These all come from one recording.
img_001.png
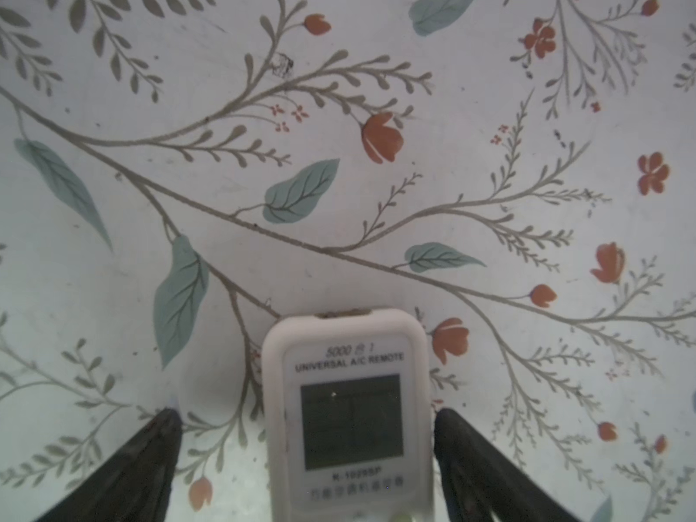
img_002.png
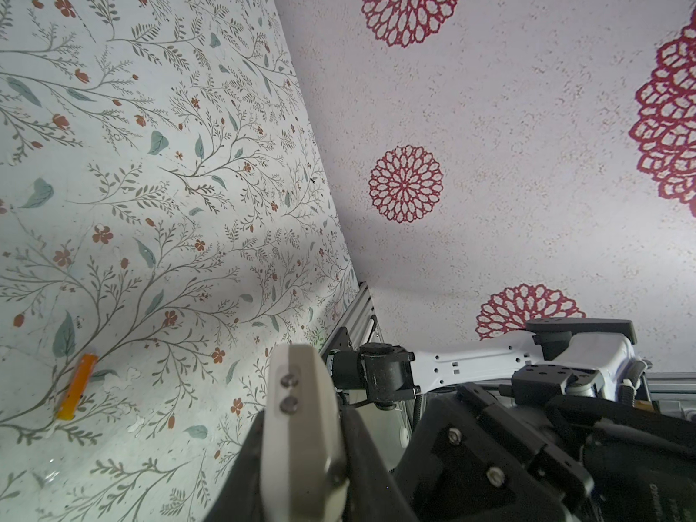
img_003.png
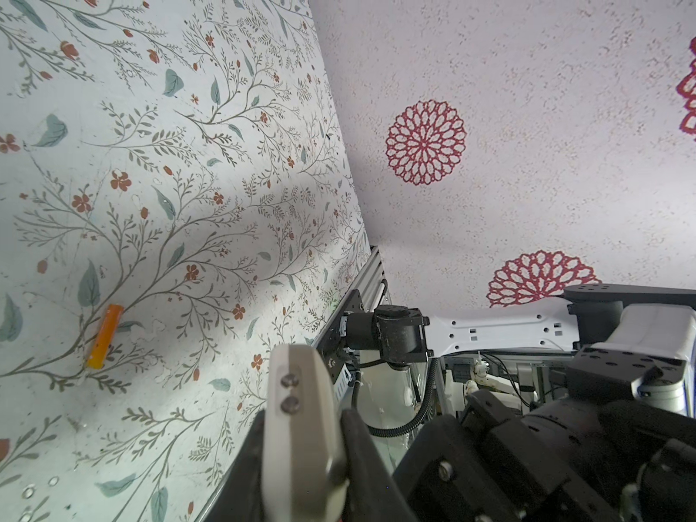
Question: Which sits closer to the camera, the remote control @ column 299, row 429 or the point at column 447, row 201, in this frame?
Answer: the remote control @ column 299, row 429

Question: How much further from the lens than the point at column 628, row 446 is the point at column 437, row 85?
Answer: 45.1 cm

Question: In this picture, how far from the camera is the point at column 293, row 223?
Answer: 44.8 cm

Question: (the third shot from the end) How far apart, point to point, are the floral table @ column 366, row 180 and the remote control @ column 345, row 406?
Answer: 7.1 cm

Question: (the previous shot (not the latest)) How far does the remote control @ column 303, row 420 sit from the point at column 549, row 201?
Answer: 72.7 cm

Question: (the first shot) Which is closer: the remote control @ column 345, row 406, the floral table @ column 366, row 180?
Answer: the remote control

